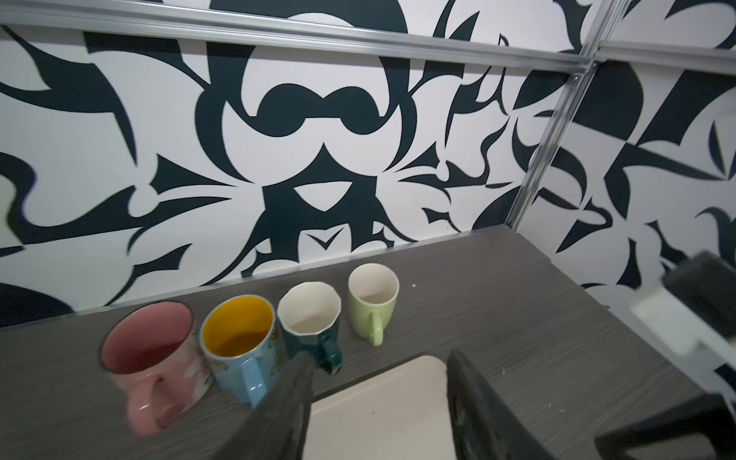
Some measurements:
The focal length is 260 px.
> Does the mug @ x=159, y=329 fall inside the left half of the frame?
yes
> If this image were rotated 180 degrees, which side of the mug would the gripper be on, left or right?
left
